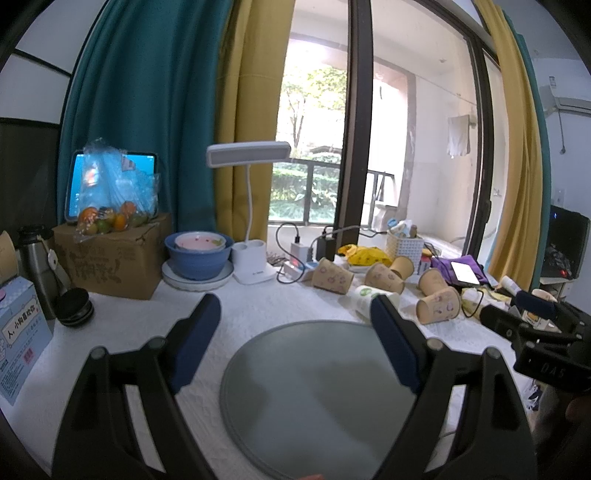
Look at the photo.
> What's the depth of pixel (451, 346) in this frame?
30.9 cm
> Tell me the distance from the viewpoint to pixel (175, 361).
6.5 cm
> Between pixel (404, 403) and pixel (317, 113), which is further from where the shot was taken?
pixel (317, 113)
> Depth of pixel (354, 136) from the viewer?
63.2 cm
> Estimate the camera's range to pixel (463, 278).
49.6 cm
